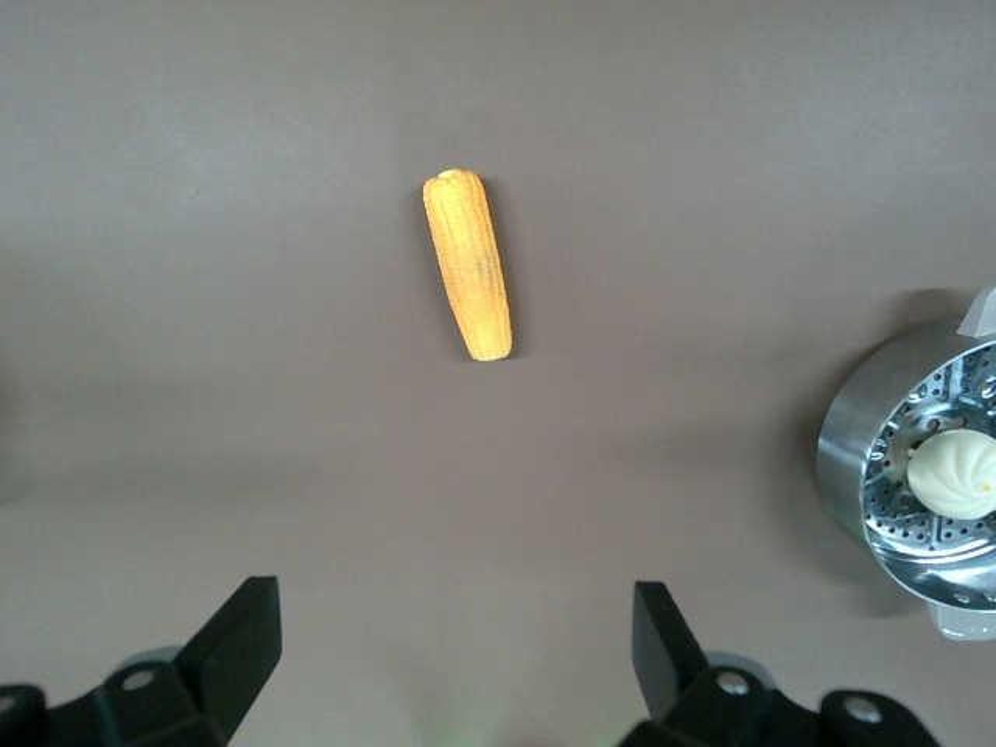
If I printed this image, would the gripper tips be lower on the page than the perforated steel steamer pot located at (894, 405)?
Yes.

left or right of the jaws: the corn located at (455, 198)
Left.

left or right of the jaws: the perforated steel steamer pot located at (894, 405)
Right.

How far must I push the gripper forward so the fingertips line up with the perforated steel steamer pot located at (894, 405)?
Approximately 29.4 cm.

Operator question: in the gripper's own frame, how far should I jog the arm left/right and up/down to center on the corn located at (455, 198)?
Left by 2.2 cm; up by 16.1 cm.

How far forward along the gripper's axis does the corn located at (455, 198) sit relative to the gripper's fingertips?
Approximately 32.3 cm.

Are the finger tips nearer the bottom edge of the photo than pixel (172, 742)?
No.

